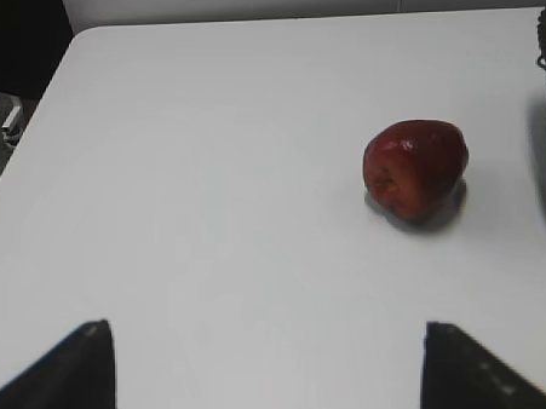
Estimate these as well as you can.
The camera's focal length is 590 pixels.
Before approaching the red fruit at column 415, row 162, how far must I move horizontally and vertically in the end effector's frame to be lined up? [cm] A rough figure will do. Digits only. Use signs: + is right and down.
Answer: (11, 5)
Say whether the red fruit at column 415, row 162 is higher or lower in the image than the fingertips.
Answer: higher
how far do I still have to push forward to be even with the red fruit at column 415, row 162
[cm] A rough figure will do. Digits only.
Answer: 30
